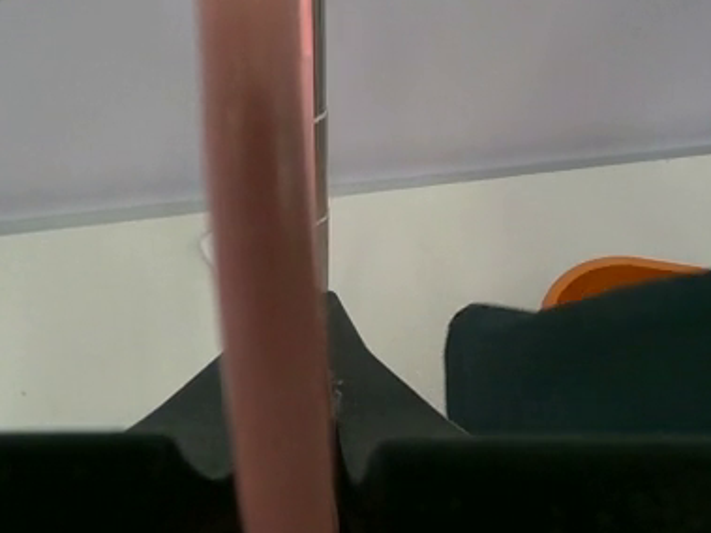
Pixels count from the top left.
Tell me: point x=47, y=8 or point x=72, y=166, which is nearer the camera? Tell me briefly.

Point x=47, y=8 is closer.

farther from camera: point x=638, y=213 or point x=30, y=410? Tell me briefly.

It's point x=638, y=213.

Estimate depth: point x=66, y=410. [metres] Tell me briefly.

Roughly 0.643 m from the viewpoint.

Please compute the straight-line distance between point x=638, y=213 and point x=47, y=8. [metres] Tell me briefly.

Looks like 0.637 m.

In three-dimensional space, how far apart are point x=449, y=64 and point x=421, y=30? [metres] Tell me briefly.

My estimate is 0.057 m.

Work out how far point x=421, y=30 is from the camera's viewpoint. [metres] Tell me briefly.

Somewhere near 0.677 m.

